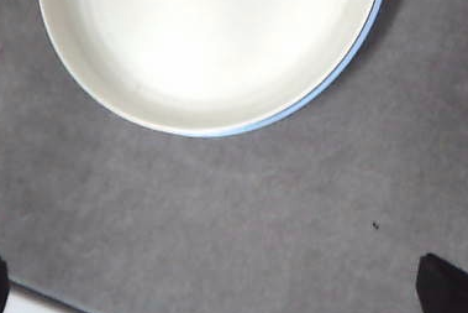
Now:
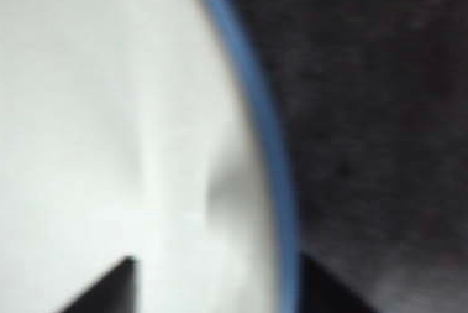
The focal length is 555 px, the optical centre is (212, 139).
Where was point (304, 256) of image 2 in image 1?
on the gripper
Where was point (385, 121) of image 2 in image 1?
out of view
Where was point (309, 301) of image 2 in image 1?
on the gripper
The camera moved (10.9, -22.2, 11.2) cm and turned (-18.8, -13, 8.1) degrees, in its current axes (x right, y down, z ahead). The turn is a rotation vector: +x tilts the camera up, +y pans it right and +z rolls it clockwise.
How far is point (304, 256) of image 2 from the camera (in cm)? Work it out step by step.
In image 1: it moves with the camera, so can't triangulate
Depth by eye ≈ 12.0 cm
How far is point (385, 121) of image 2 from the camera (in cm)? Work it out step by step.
In image 1: out of view, so can't triangulate
Depth by eye ≈ 11.7 cm
